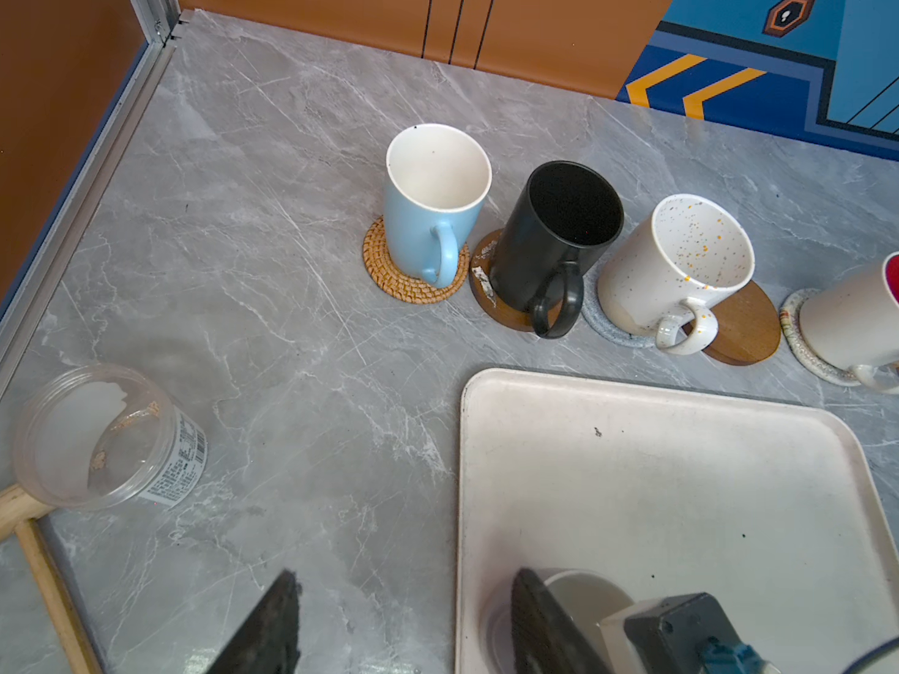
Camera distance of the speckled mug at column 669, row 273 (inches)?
around 13 inches

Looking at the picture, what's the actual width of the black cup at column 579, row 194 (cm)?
around 7 centimeters

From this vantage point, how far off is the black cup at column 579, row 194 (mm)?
around 353 millimeters

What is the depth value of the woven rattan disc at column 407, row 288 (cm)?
around 39 centimeters

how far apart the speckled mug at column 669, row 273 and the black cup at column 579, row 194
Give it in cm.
around 10 centimeters

